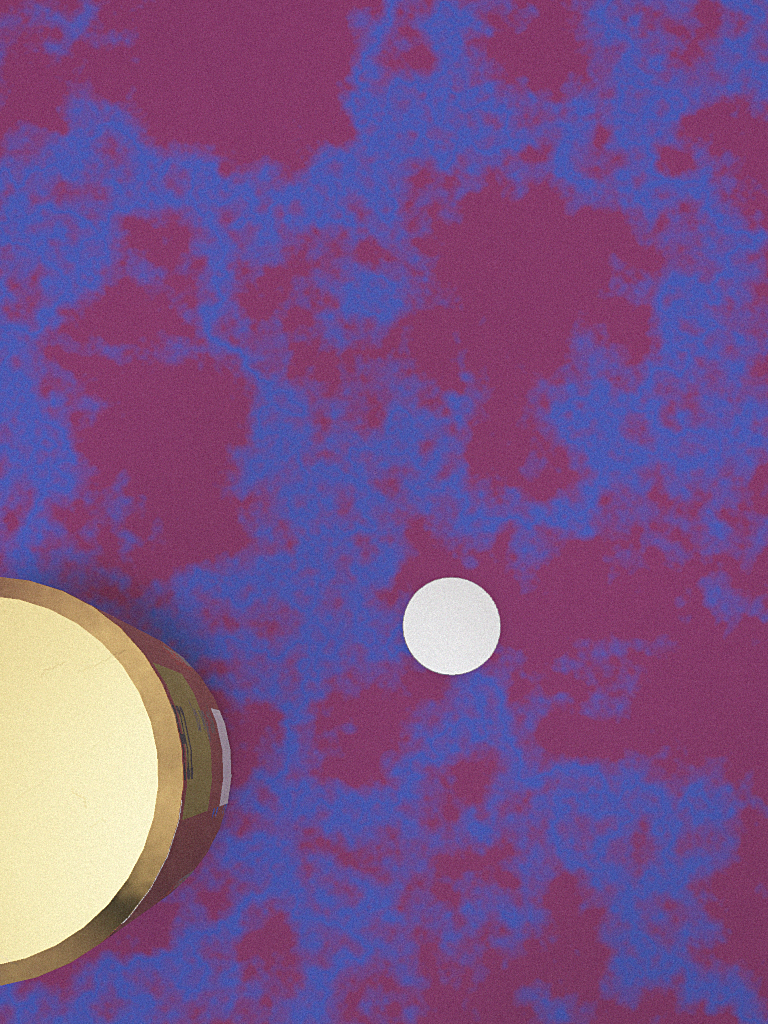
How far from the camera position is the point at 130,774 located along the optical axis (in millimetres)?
291

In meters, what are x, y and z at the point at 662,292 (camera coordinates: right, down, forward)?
(0.072, -0.057, 0.418)

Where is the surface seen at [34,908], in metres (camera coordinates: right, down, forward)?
(-0.062, 0.071, 0.287)

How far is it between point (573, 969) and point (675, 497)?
120 millimetres

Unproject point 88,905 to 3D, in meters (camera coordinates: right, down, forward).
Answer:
(-0.053, 0.070, 0.287)

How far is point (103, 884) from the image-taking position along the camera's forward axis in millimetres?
288

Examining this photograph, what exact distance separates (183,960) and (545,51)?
0.823ft

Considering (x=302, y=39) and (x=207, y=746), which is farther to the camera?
(x=302, y=39)

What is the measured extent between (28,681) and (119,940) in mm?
125

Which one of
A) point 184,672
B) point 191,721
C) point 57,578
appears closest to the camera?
point 191,721

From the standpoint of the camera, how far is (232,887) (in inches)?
15.57

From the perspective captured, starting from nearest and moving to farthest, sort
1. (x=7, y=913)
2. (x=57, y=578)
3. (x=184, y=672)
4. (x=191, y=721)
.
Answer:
1. (x=7, y=913)
2. (x=191, y=721)
3. (x=184, y=672)
4. (x=57, y=578)

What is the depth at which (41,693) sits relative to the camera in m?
0.293

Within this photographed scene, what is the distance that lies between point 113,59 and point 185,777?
214mm

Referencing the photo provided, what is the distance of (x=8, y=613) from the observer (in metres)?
0.295

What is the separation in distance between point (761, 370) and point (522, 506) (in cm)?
7.1

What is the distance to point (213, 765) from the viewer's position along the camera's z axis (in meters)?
0.352

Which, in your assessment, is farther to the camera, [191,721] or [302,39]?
[302,39]

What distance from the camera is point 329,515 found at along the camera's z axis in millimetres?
409

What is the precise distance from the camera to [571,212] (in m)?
0.421

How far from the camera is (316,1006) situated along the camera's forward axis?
39.2 centimetres

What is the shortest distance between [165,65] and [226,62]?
1.6 cm

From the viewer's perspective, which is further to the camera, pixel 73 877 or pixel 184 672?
pixel 184 672
